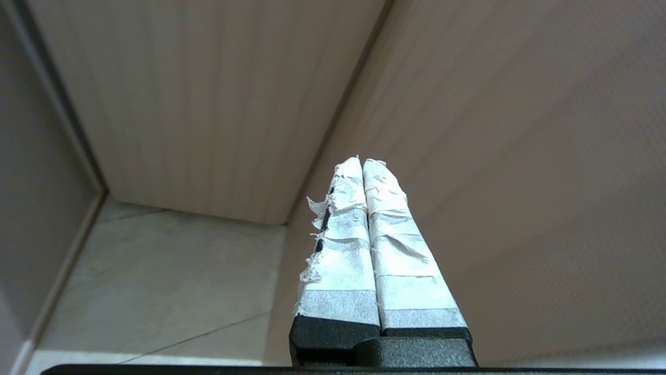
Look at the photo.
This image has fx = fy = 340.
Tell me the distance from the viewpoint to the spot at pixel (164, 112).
About 57 cm
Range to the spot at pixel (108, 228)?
About 82 cm
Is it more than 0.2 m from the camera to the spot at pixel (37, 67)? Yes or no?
Yes
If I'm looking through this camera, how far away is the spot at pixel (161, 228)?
About 86 cm
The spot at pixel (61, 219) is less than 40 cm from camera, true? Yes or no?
No
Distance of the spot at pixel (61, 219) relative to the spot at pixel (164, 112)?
About 35 cm
